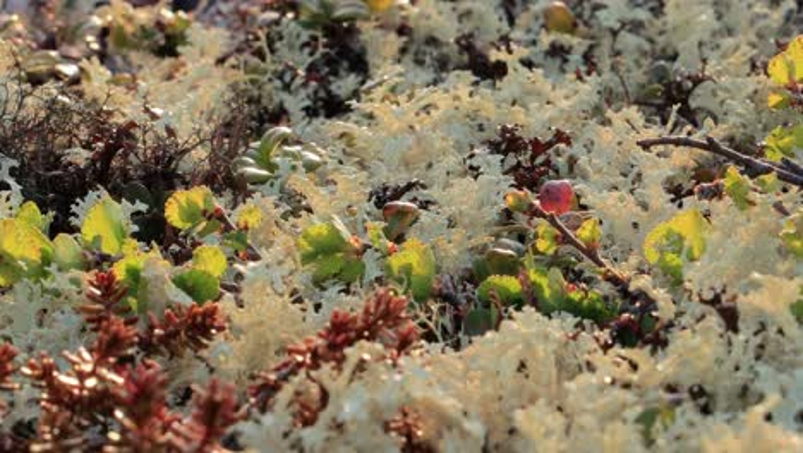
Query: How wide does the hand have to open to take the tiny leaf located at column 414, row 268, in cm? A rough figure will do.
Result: Best guess: 1 cm.
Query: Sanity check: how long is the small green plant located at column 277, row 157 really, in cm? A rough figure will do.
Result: I'd say 2 cm.
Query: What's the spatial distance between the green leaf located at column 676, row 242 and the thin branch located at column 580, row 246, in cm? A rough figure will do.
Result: Looks like 2 cm.
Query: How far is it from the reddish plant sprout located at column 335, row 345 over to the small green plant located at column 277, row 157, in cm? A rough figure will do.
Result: About 15 cm.
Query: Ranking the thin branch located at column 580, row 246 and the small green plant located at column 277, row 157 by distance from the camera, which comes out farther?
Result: The small green plant is deeper.
